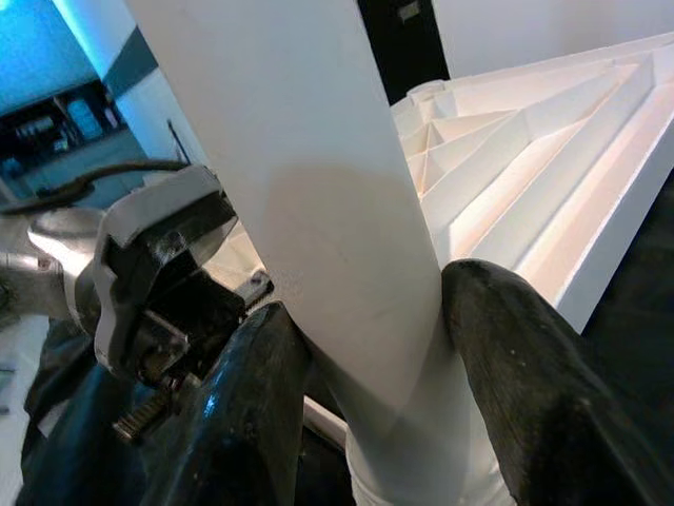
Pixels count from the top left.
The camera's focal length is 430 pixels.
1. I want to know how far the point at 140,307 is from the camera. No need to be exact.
I'd estimate 17 cm.
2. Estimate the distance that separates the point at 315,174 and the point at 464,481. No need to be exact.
Approximately 8 cm.
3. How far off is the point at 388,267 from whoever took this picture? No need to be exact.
Its depth is about 8 cm.
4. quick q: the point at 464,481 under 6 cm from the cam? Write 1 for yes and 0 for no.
0
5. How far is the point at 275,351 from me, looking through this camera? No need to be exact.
Looks like 7 cm.
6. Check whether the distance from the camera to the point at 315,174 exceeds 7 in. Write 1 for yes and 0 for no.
0
